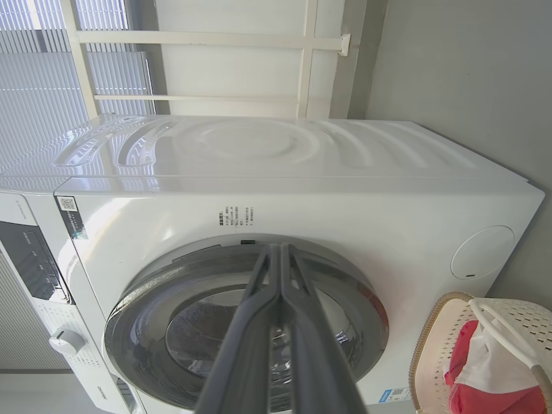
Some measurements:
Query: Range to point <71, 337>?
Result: roughly 44.5 cm
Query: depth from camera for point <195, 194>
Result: roughly 33.7 cm
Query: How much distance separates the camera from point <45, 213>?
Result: roughly 33.5 cm
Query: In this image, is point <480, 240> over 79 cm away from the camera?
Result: no
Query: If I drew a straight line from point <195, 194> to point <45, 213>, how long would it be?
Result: roughly 19.0 cm
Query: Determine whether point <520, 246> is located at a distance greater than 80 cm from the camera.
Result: no
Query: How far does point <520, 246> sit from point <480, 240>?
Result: roughly 9.7 cm
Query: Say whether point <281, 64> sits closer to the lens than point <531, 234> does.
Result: no
